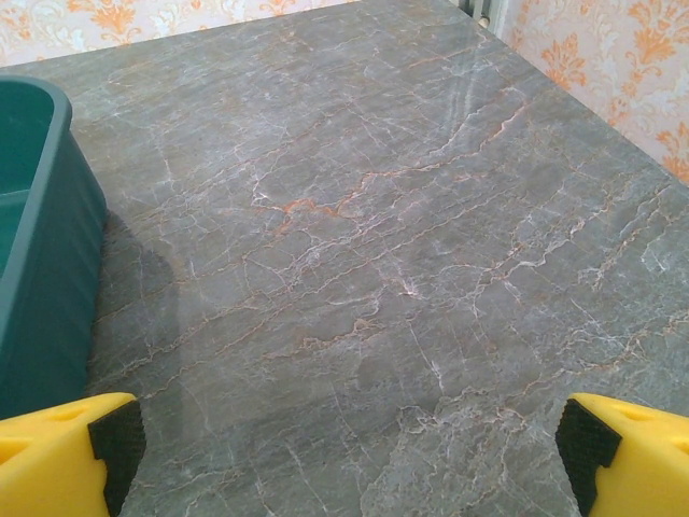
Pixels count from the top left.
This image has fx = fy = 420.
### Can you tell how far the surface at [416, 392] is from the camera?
16.3 centimeters

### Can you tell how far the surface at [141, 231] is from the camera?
22.5 centimeters

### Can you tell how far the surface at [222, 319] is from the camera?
18.8 centimeters

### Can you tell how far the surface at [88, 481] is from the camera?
7.5 centimeters

